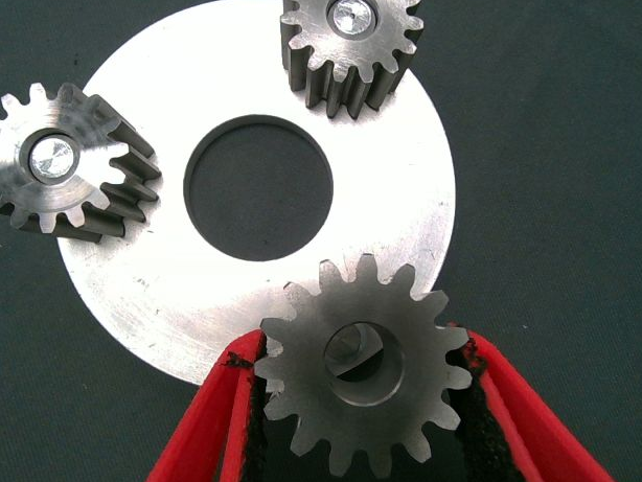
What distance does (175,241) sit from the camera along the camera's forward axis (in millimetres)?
137

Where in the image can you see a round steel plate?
[400,190]

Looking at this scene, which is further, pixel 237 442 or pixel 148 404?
pixel 148 404

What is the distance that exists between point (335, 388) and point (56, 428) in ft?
0.375

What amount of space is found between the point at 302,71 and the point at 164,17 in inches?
2.52

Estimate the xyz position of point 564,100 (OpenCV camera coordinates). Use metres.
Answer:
(0.097, -0.056, 0.158)

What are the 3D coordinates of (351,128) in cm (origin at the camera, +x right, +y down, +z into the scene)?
(1.1, -4.0, 14.3)

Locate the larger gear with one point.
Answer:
[364,370]

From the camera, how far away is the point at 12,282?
139mm

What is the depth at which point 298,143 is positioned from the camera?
0.148 metres

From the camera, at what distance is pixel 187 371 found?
0.134 metres

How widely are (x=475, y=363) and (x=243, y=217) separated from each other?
0.094m

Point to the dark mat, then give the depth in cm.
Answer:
(568,147), 15.6 cm

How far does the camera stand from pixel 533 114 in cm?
15.7

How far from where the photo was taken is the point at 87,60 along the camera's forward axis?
0.147 meters

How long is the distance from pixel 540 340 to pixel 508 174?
0.210ft

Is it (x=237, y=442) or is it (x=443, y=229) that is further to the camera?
(x=443, y=229)

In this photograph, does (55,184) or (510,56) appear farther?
(510,56)

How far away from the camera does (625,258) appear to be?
0.153m

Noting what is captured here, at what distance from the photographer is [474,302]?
0.148 m
